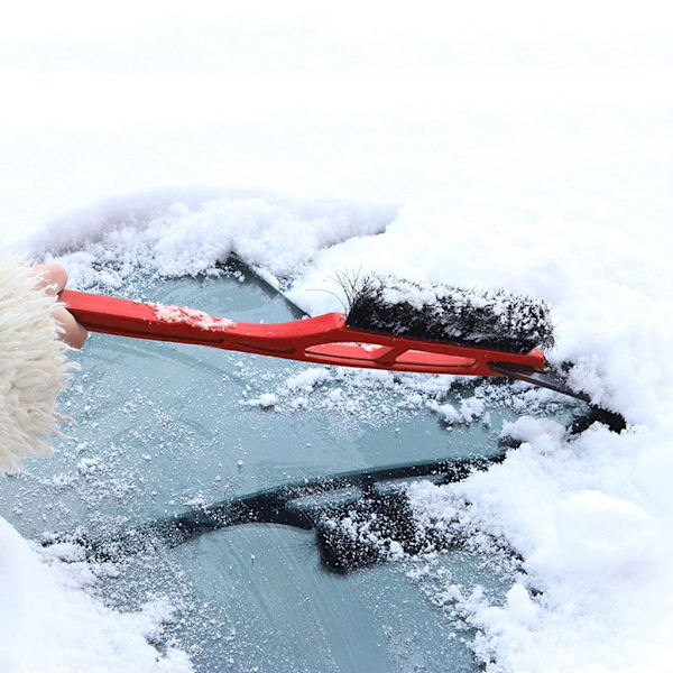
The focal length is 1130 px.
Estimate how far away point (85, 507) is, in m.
1.017
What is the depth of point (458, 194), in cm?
133.0
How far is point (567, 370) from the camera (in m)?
1.119
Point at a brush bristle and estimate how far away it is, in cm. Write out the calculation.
Position in the image: (450, 314)
Endpoints: (349, 301), (551, 328)
Size in pixels = √((551 - 349)² + (328 - 301)²) = 204 px
True size ≈ 18.5 cm
Depth = focal length × true size / size in pixels = 1130 × 18.5 / 204 = 102.5 cm
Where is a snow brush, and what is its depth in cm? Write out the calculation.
Position in the image: (365, 331)
Endpoints: (68, 309), (549, 340)
Size in pixels = √((549 - 68)² + (340 - 309)²) = 482 px
True size ≈ 43.8 cm
Depth = focal length × true size / size in pixels = 1130 × 43.8 / 482 = 102.7 cm
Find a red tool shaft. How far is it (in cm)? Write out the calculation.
Position in the image: (289, 337)
Endpoints: (61, 300), (542, 367)
Size in pixels = √((542 - 61)² + (367 - 300)²) = 486 px
True size ≈ 44.2 cm
Depth = focal length × true size / size in pixels = 1130 × 44.2 / 486 = 102.8 cm
